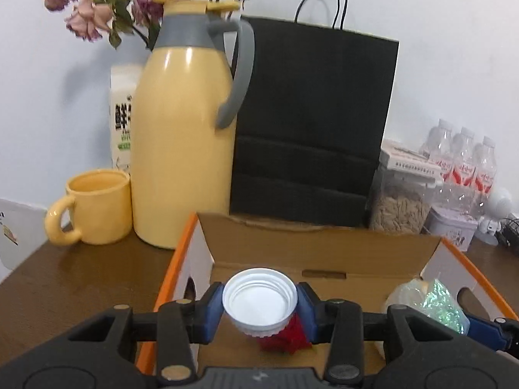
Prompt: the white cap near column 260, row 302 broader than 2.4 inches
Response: No.

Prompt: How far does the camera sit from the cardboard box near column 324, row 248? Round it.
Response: About 13 inches.

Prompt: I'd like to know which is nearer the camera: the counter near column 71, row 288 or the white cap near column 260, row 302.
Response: The white cap.

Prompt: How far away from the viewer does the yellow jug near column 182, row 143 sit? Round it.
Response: About 12 inches.

